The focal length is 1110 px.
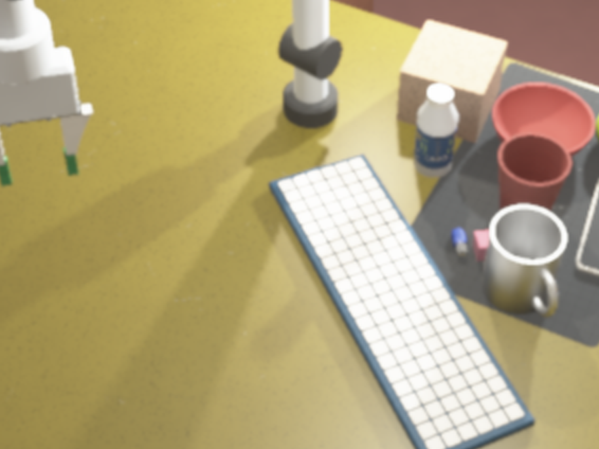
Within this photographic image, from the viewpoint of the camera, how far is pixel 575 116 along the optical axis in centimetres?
145.1

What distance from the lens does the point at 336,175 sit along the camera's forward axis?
1393 millimetres

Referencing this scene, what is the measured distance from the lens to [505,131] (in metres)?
1.449

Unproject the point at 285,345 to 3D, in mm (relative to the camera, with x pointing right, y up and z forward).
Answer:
(-14, -135, 1246)

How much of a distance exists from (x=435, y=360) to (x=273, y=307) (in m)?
0.197

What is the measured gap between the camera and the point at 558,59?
2879 mm

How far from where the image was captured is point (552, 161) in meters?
1.335

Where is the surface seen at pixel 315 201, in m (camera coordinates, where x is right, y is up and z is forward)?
(0.021, 0.028, 1.364)

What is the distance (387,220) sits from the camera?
1.343 metres

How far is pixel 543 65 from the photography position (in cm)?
286.4

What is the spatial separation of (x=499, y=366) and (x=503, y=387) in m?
0.029

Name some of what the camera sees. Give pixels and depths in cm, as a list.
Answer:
- bowl (544, 114): 147.2 cm
- bottle (435, 133): 135.4 cm
- keyboard (400, 313): 125.1 cm
- mug (520, 277): 121.8 cm

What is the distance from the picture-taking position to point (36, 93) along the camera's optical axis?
1.012 metres
